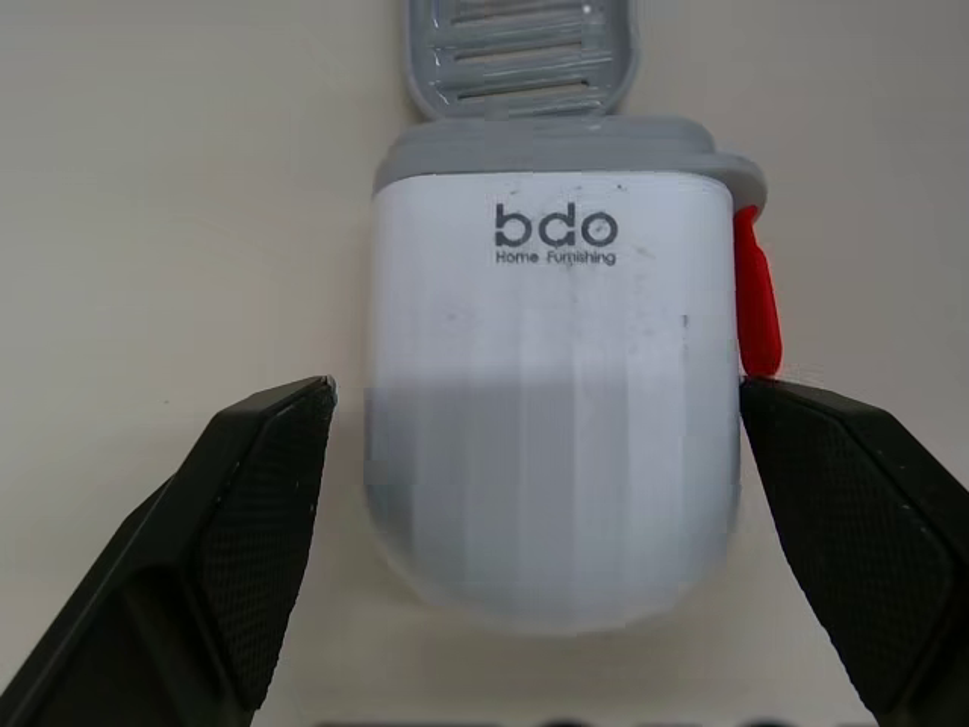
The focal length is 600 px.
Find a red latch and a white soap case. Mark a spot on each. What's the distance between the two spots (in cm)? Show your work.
Red latch: pixel (756, 312), depth ~ 10.5 cm
White soap case: pixel (554, 424), depth ~ 8.7 cm
Difference across the image ~ 4.2 cm
Depth difference = 10.5 - 8.7 = 1.8 cm
Total distance = sqrt(difference across the image**2 + depth difference**2) = sqrt(4.2**2 + 1.8**2) = 4.6 cm
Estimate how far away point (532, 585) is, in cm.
8.3
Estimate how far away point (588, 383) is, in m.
0.088
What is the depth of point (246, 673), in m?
0.067
